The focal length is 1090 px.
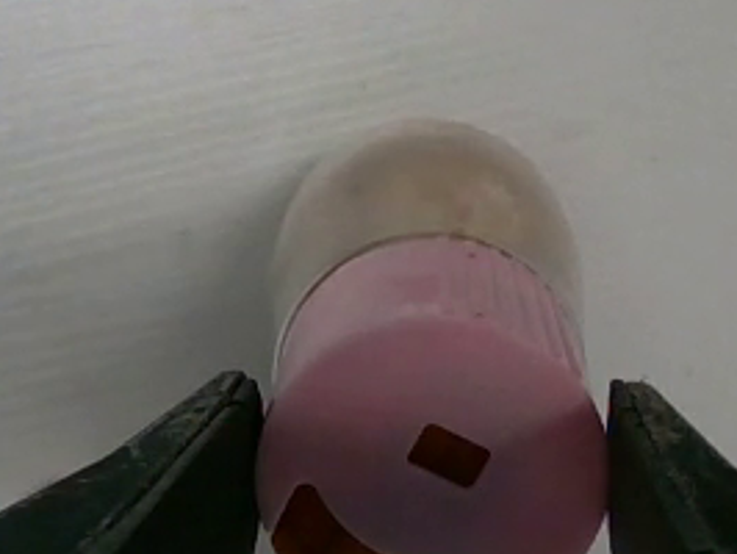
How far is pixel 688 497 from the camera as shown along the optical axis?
96mm

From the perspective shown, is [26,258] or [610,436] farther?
[26,258]

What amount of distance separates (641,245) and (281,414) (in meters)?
0.179

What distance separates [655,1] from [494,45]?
4.5 cm

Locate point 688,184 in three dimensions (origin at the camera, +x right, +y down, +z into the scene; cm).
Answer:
(8.8, -2.5, 29.2)

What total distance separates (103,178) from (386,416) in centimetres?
14.9

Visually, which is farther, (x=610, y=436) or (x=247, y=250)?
(x=247, y=250)

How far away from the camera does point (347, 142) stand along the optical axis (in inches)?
10.57

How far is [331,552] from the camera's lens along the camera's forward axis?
14.4cm

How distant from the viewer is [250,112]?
0.268 metres

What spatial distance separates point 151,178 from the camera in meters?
0.267

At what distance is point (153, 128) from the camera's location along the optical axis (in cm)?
26.5

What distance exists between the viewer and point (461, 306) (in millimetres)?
138

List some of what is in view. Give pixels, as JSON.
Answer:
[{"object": "pale bottle", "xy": [428, 228]}]

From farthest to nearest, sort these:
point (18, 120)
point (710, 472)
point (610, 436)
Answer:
point (18, 120)
point (610, 436)
point (710, 472)

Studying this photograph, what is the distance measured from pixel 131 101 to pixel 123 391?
0.072 meters

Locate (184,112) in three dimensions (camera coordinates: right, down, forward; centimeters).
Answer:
(-4.3, -3.9, 26.5)

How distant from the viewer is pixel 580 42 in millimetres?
278
